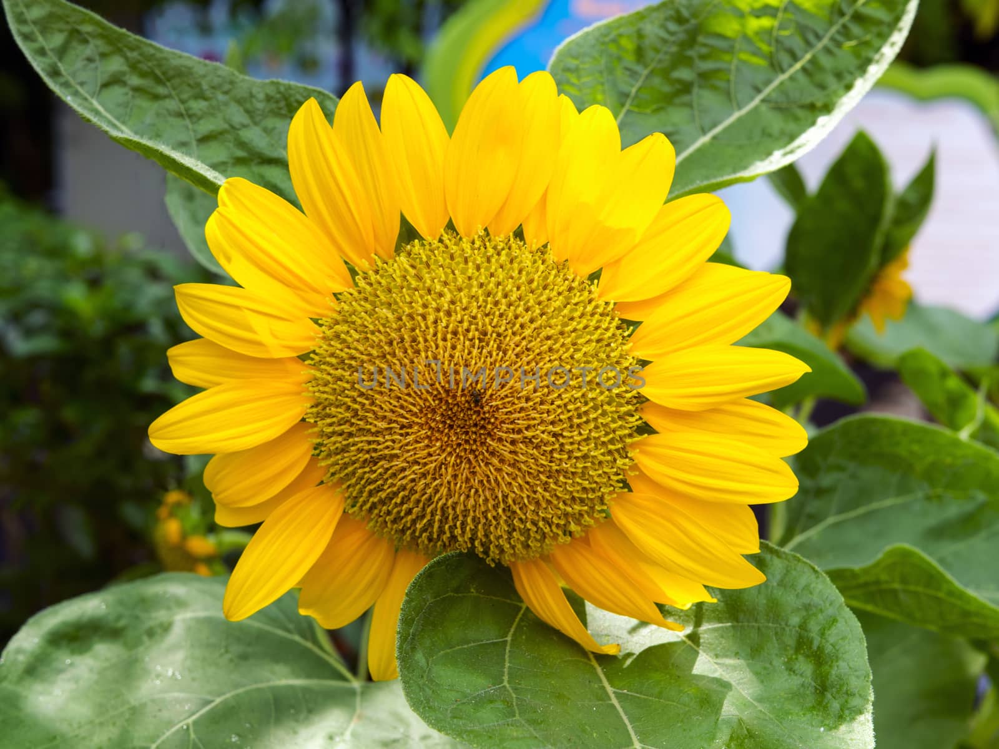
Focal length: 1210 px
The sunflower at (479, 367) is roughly 152 millimetres across.
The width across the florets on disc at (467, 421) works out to 82 millimetres.
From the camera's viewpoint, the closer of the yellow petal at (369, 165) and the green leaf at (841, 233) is the yellow petal.
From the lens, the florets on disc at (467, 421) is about 295 millimetres away.
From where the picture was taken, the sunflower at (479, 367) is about 295 millimetres away.
